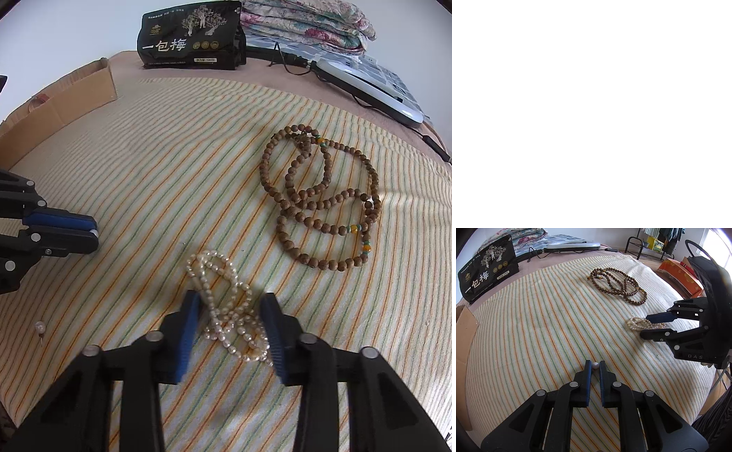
Input: What is the depth value of the striped bedspread at x=533, y=331?
Output: 5.3 in
Input: I'm wondering how far point x=536, y=276 is from the brown beads at x=620, y=285.
Output: 7.9 in
Input: In this photo, does point x=653, y=294 lie less than 5.3 in from the point the shot was taken from? Yes or no?
Output: No
Input: How far is point x=536, y=276 from where the picture was taken?
Output: 8.0 in
Input: the clothes rack at x=638, y=254 or the brown beads at x=620, y=285 nearer to camera
Output: The brown beads
Input: How far away from the viewer does point x=584, y=289 sit?
Output: 7.3 in
Input: From the camera's point of view, is point x=561, y=264 or point x=592, y=298 farther away?
Output: Point x=561, y=264
Input: From this vantage point, how far off is point x=610, y=287?
Output: 7.9 in
